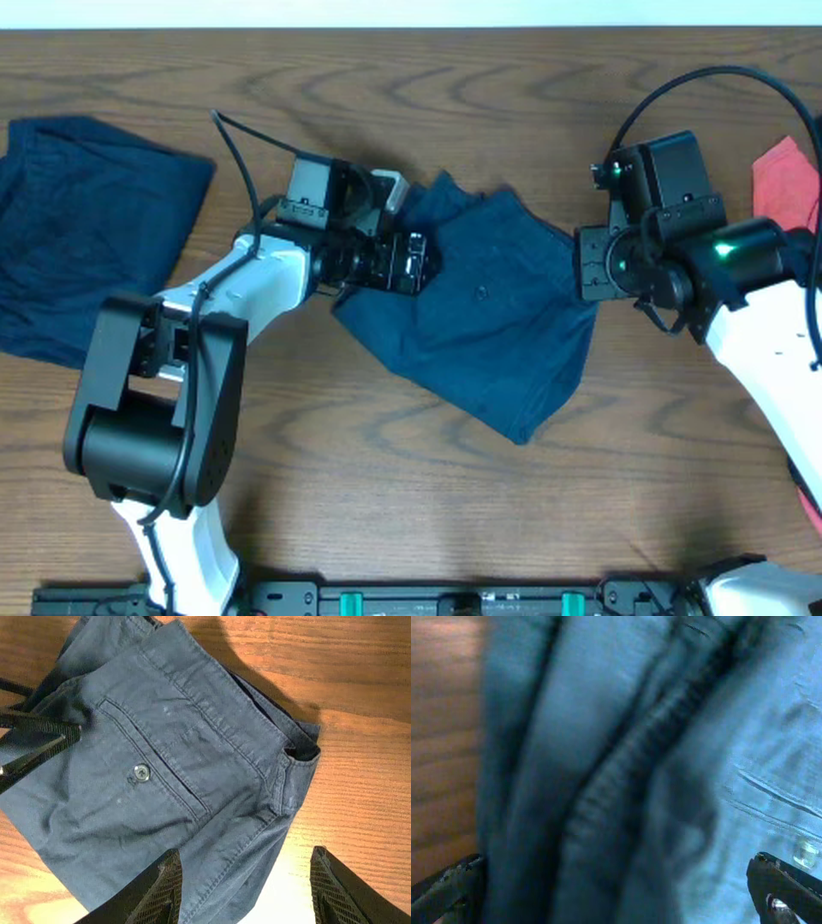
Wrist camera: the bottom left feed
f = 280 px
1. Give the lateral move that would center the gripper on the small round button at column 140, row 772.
Left by 9.4 cm
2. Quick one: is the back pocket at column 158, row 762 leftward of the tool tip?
Yes
